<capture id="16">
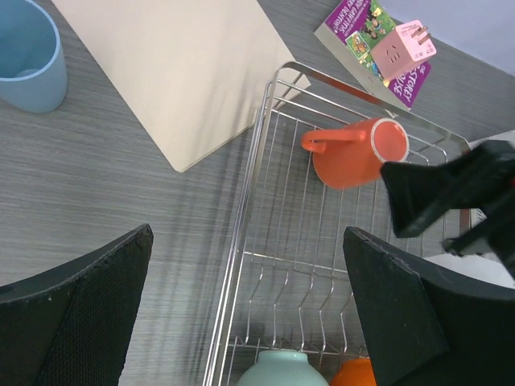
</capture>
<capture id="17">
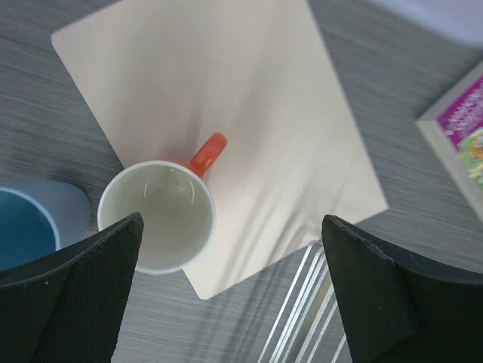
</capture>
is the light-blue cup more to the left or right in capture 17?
left

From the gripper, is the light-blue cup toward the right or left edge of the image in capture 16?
left

